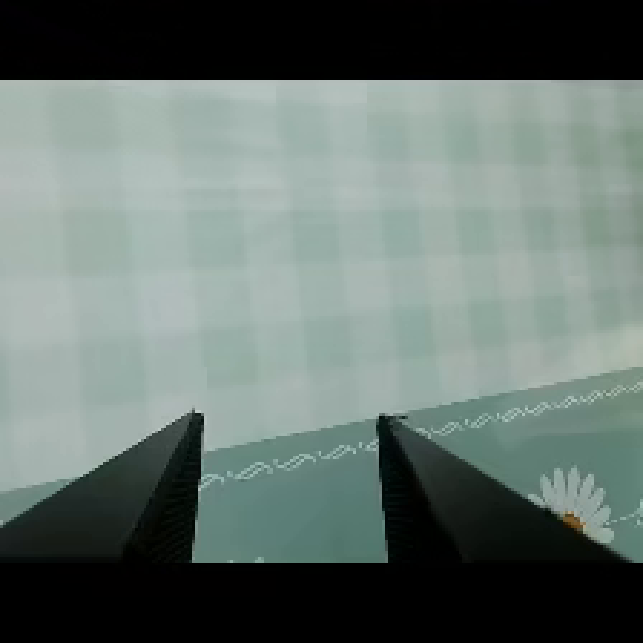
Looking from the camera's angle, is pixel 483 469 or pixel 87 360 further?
pixel 483 469

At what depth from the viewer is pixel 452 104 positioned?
22.26 inches

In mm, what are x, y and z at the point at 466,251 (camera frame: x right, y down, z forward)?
(136, -66, 562)

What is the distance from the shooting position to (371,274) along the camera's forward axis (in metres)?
0.514

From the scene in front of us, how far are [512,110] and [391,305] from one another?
22.2 cm

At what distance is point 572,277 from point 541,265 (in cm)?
4.0

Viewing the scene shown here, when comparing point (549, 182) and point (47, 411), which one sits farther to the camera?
point (549, 182)

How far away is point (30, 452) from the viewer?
15.35 inches

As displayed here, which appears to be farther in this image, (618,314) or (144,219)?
(618,314)

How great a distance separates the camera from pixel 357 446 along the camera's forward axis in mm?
496

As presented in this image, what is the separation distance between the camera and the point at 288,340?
0.476 meters

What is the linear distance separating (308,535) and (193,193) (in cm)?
24.2

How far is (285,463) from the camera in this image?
0.467 metres

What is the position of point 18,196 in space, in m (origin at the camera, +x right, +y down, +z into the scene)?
(-0.162, -0.079, 0.398)

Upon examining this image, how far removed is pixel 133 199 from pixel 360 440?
0.749ft

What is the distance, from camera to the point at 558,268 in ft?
2.009

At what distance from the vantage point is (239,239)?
464 mm

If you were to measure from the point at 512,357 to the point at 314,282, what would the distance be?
197 millimetres

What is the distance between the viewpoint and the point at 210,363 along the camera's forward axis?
44.7cm

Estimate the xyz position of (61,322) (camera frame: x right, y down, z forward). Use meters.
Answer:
(-0.140, -0.006, 0.404)

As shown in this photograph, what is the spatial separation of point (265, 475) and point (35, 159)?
0.243m
